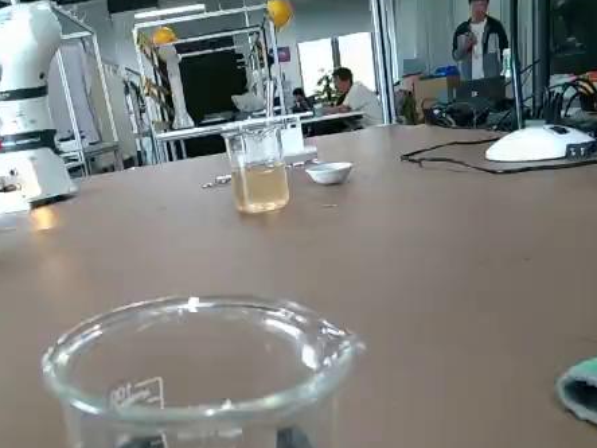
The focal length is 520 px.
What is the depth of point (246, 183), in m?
0.64
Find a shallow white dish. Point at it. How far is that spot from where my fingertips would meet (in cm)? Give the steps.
Where the fingertips would meet: pixel (226, 432), depth ≈ 15.6 cm
Shallow white dish: pixel (328, 172), depth ≈ 74.5 cm
Forward = object depth - fingertip depth = 74.5 - 15.6 = 58.9 cm
Right of the fingertips ≈ 11.4 cm
Down from the fingertips ≈ -16.5 cm
Distance = sqrt(forward^2 + right^2 + down^2) = sqrt(58.9^2 + 11.4^2 + (-16.5)^2) = 62.2 cm
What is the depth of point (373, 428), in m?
0.20
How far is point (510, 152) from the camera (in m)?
0.72
